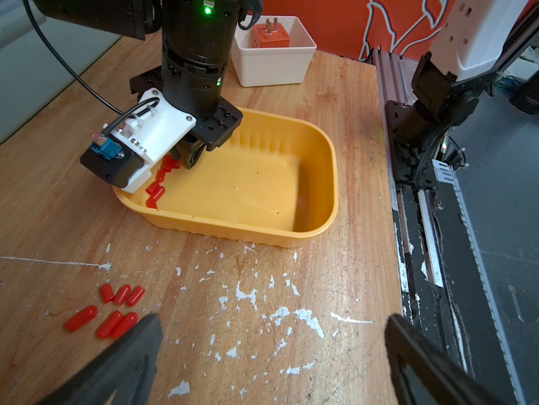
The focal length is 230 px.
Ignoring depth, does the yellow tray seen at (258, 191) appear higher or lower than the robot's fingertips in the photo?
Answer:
The yellow tray seen at (258, 191) is higher in the photo.
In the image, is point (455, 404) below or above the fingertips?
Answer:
In the image, point (455, 404) is below the fingertips.
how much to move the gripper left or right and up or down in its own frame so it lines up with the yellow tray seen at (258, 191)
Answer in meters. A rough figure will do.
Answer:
Go 0.02 meters left and 0.05 meters down.
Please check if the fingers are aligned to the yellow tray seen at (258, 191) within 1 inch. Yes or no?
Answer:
no
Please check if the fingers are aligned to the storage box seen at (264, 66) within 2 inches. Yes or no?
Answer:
no
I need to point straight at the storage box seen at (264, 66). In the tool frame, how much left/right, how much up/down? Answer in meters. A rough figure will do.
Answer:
Move 0.01 meters left and 0.10 meters up.
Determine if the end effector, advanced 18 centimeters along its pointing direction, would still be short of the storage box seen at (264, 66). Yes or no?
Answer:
yes
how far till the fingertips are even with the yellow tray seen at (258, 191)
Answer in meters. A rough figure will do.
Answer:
0.23 meters in the pointing direction.
